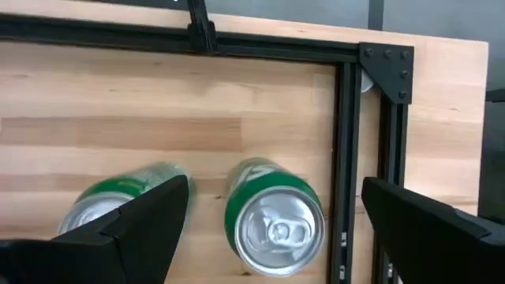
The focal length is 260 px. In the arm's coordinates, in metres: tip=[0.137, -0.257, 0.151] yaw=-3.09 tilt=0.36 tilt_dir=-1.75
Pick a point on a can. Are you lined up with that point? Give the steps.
Can: at (274, 218)
Going straight down, the gripper lands at: (263, 166)
Offset right in the image: about 0.002 m
Offset up in the image: about -0.025 m
Image right, in the arm's axes = (cos(yaw), sin(yaw)) = (cos(-3.09), sin(-3.09)) = (-0.999, -0.052)
Image up, in the arm's axes = (-sin(yaw), cos(yaw)) = (0.052, -0.999)
Move = offset right * image right + offset up * image up = 0.002 * (-0.999, -0.052) + (-0.025) * (0.052, -0.999) = (-0.003, 0.025) m
Goal = tip + move = (0.137, -0.257) + (-0.003, 0.025) = (0.134, -0.232) m
Distance to move = sqrt((-0.003)^2 + 0.025^2) = 0.025 m
Lined up (within 0.02 m)? 0.025 >= 0.02, so no
